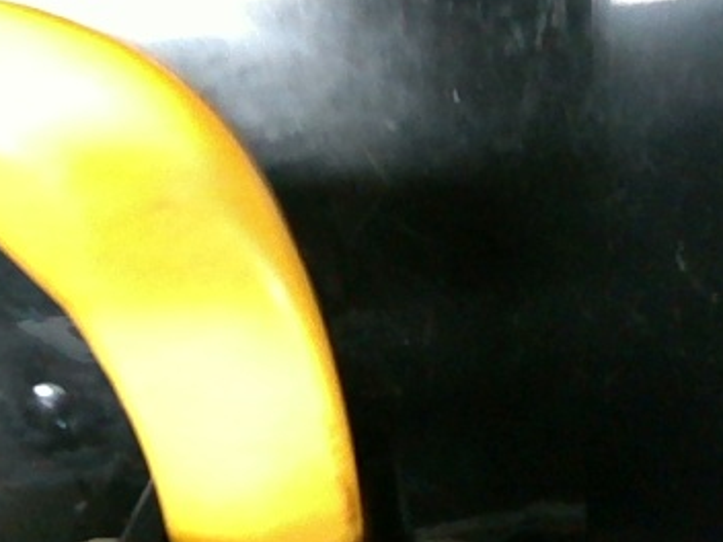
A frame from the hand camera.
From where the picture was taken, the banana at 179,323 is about 11.7 cm away.
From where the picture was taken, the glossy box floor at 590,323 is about 16.9 cm away.
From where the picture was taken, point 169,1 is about 14.3 cm away.
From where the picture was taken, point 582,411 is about 17.3 cm away.
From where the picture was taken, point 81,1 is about 14.0 cm away.
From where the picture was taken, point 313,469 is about 12.3 cm away.
